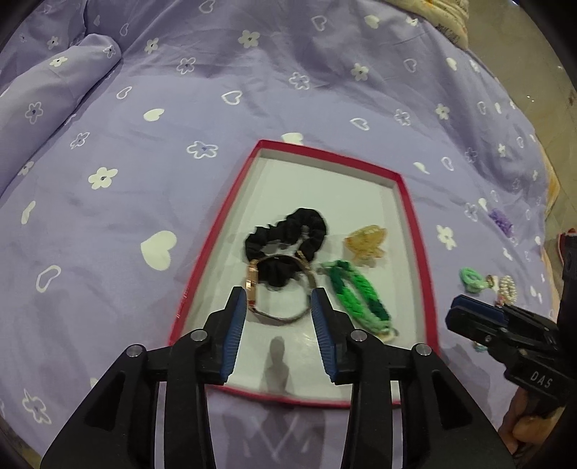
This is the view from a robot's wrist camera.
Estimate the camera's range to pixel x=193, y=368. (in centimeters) 5.9 centimeters
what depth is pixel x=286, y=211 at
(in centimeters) 24.6 centimeters
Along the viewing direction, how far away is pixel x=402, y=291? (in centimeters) 19.9 centimeters
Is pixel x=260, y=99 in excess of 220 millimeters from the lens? yep
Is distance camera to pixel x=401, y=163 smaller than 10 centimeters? nope
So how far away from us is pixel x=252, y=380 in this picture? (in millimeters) 140 millimeters
